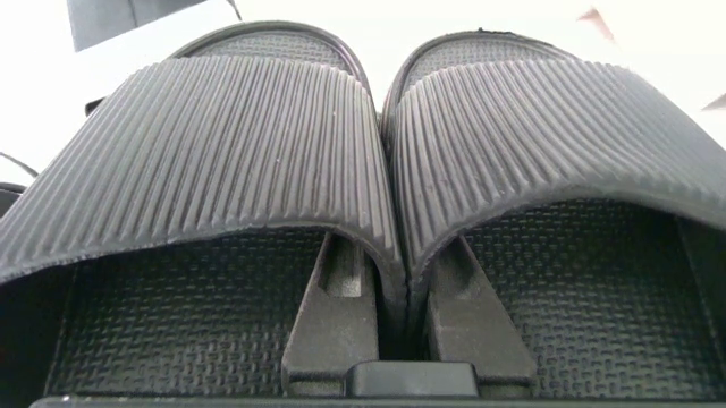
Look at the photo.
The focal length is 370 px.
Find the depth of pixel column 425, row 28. Maybe 70 cm.
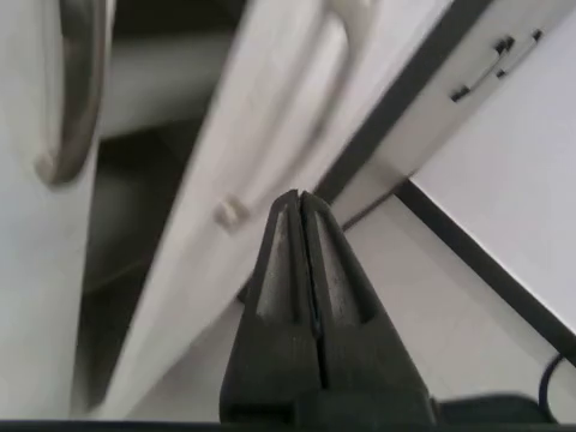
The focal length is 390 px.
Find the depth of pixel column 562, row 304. Maybe 105 cm.
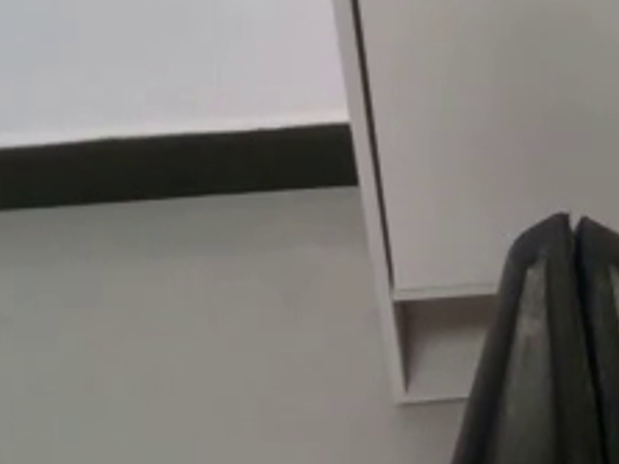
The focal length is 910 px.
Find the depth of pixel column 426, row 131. Maybe 48 cm.
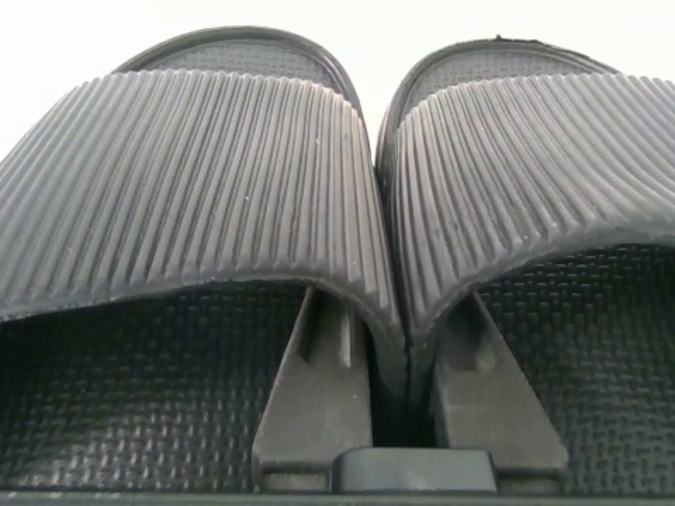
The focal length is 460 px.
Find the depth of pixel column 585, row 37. Maybe 33 cm.
